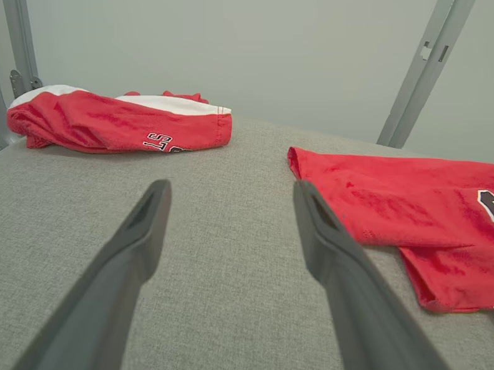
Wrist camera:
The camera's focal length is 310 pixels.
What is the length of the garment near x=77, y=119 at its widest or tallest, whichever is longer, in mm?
251mm

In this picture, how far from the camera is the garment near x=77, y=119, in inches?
12.4in

